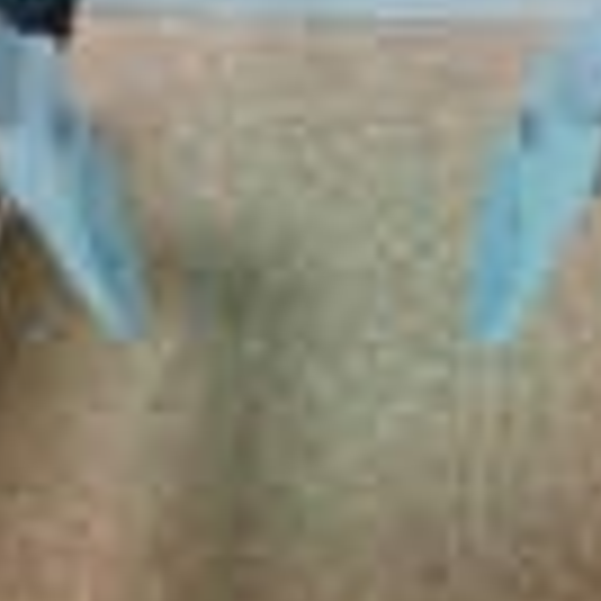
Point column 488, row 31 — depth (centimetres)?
roughly 43cm
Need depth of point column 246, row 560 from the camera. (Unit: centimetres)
roughly 31cm
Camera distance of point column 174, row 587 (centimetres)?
roughly 30cm
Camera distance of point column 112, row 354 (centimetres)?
roughly 36cm
